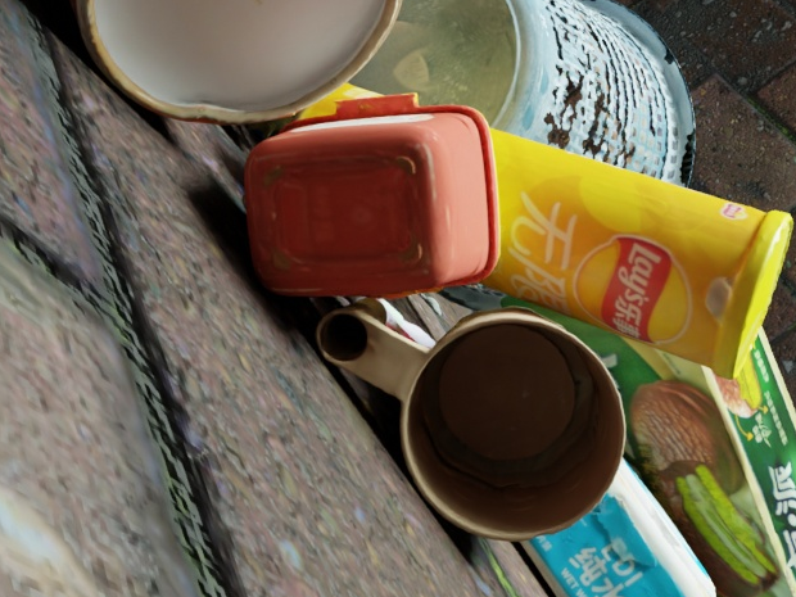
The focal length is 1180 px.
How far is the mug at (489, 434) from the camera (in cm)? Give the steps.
Edges: (319, 353), (597, 355)
True size parallel to the image plane ~ 11.6 cm
Size in the image = sqrt((597 - 319)**2 + (355 - 353)**2) = 278 px
Depth = focal length * true size / size in the image = 1180 * 11.6 / 278 = 49.2 cm
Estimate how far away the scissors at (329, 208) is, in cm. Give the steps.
Edges: (243, 198), (432, 198)
True size parallel to the image plane ~ 10.0 cm
Size in the image = 432 - 243 = 189 px
Depth = focal length * true size / size in the image = 1180 * 10.0 / 189 = 62.4 cm
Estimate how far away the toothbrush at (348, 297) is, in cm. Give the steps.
Edges: (252, 187), (421, 347)
True size parallel to the image plane ~ 11.1 cm
Size in the image = sqrt((421 - 252)**2 + (347 - 187)**2) = 233 px
Depth = focal length * true size / size in the image = 1180 * 11.1 / 233 = 56.2 cm
